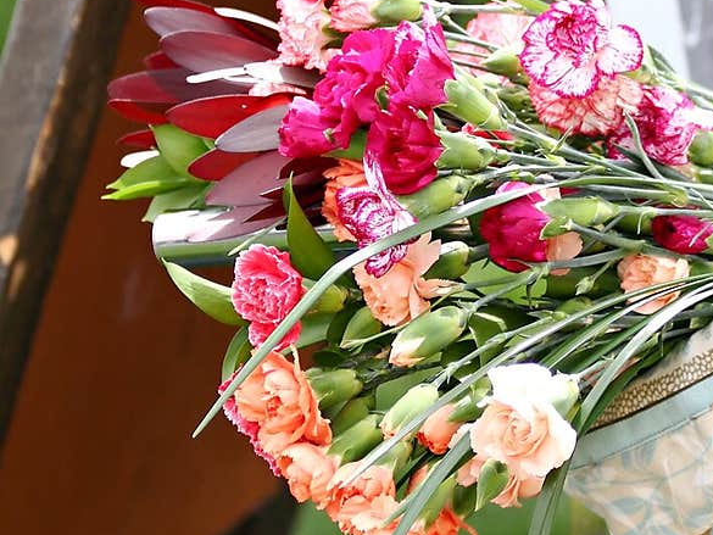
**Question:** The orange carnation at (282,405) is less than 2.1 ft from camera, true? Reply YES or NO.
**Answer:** NO

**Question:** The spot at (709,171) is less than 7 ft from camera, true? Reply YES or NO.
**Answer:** YES

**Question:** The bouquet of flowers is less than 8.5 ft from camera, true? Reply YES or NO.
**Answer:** YES

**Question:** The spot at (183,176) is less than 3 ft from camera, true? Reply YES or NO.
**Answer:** NO

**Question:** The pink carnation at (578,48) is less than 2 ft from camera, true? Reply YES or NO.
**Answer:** NO

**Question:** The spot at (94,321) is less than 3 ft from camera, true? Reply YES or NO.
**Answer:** NO

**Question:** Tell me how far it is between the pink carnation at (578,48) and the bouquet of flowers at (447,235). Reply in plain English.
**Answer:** Roughly 0.4 ft in a straight line.

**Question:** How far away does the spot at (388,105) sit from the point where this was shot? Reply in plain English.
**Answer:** 4.5 ft, roughly.

